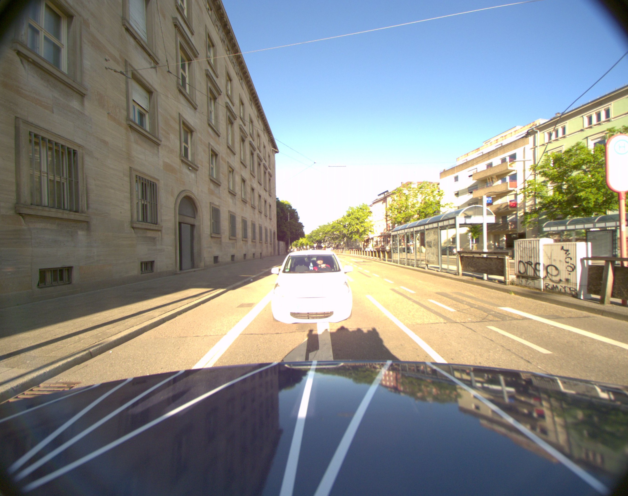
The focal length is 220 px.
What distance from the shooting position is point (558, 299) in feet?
18.5

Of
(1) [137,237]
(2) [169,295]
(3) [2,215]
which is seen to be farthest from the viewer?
(1) [137,237]

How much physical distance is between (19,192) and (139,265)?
14.3ft

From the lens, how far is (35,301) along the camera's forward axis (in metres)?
5.82

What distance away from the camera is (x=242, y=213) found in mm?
22377

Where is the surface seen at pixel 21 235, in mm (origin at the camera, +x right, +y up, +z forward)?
(-7438, 371, 5579)

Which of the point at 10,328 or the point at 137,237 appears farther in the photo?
the point at 137,237

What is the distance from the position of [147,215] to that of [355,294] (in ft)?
32.6

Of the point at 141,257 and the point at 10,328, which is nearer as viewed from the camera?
the point at 10,328

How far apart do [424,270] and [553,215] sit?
73.6 feet

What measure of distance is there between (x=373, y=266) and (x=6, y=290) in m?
16.7

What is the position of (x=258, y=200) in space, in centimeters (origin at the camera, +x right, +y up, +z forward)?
(-734, 653, 2860)

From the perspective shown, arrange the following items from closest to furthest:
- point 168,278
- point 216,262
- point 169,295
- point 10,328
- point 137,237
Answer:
1. point 10,328
2. point 169,295
3. point 137,237
4. point 168,278
5. point 216,262

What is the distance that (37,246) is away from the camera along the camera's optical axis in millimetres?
5899

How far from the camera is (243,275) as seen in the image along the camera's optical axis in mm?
13236

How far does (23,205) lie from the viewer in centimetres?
561

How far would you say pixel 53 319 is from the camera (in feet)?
16.4

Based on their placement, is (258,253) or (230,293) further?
(258,253)

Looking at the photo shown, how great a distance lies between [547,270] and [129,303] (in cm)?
1173

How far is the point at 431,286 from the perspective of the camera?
27.8ft

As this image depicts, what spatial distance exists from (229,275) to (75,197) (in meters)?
7.31

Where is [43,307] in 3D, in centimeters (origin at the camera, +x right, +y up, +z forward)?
(-723, -152, 586)

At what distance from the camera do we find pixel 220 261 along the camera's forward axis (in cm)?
1702
